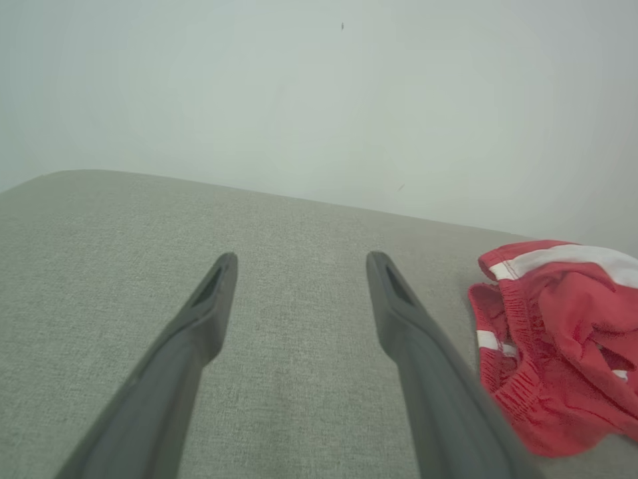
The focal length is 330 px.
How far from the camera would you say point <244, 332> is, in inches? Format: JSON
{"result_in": 9}
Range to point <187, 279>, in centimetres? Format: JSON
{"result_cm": 26}
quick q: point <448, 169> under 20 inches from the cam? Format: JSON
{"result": false}
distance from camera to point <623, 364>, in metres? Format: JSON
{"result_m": 0.20}
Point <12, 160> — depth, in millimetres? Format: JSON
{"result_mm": 579}
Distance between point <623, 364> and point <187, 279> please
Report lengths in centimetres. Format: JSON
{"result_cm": 31}
